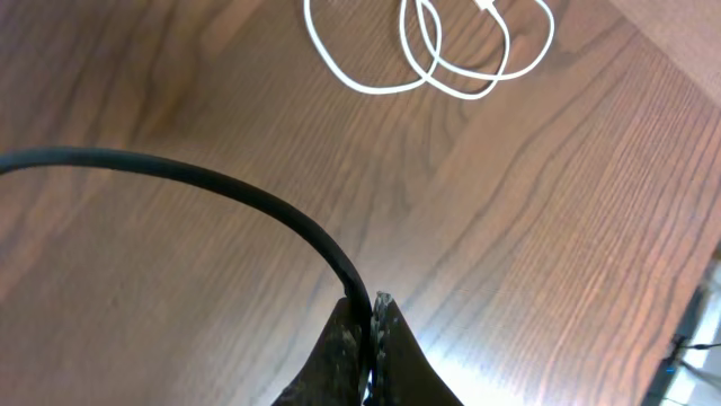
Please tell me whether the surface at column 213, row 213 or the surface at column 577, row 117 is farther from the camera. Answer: surface at column 577, row 117
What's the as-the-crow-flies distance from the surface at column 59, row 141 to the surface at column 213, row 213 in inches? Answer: 4.2
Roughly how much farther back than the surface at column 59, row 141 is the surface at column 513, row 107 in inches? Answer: 2.9
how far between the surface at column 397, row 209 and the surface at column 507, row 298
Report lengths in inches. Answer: 4.6
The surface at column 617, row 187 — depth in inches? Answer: 12.8
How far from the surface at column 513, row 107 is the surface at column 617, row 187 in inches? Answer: 4.9
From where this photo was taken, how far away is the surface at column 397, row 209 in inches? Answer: 11.0
